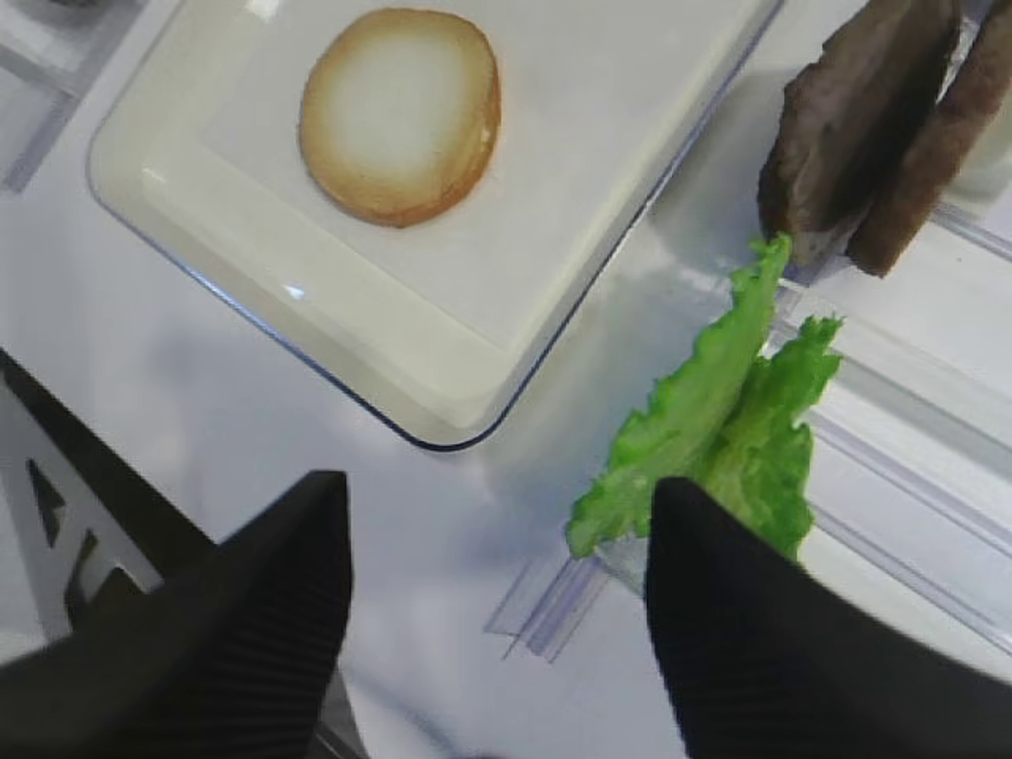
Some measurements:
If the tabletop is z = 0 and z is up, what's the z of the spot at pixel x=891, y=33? ~9.5 centimetres.
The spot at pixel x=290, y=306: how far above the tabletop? ~0.0 centimetres.
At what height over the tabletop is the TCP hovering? ~19.1 centimetres.
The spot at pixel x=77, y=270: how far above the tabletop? ~0.0 centimetres.
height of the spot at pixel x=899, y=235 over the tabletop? ~7.5 centimetres.
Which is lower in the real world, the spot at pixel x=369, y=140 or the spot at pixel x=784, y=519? The spot at pixel x=369, y=140.
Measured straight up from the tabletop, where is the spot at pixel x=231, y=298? ~1.5 centimetres.
